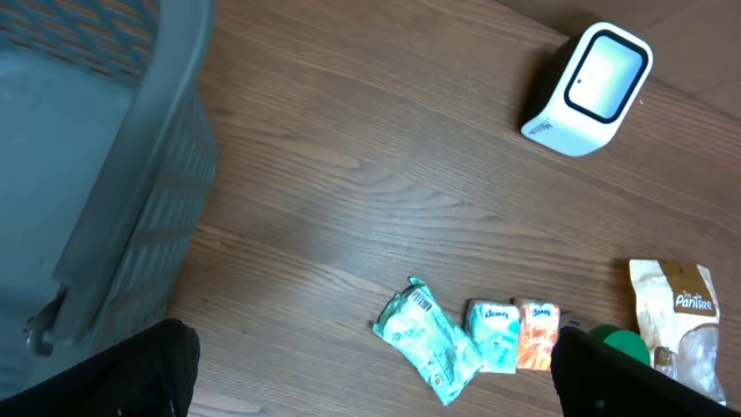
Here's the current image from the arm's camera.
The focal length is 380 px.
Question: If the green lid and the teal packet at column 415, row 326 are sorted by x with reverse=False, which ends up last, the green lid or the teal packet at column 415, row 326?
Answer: the green lid

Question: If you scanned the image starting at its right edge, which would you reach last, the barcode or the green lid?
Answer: the barcode

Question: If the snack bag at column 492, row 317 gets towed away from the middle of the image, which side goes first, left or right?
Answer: right

